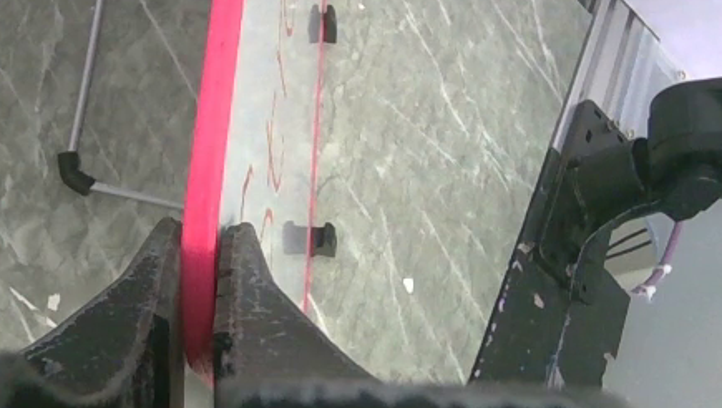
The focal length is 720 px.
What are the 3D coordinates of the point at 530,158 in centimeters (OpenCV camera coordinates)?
(14.0, -4.0, 63.9)

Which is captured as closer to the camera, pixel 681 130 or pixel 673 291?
pixel 681 130

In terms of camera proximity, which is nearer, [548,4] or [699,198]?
[699,198]

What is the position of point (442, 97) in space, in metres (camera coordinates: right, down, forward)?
(0.063, -0.087, 0.588)

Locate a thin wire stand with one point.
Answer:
(90,58)

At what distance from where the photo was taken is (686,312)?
717 mm

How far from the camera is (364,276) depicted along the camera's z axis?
1.582 ft

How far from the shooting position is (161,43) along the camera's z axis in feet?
1.388

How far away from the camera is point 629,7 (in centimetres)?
83.3

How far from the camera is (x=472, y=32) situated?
64.2 cm

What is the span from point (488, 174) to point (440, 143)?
0.175ft

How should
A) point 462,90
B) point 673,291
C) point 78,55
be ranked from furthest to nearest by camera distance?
point 673,291, point 462,90, point 78,55

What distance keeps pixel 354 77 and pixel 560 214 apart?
0.706 feet

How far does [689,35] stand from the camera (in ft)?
2.750

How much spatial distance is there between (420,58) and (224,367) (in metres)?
0.528

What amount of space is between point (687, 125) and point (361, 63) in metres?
0.235

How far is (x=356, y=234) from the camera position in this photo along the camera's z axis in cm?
48.8

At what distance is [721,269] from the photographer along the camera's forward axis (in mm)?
784
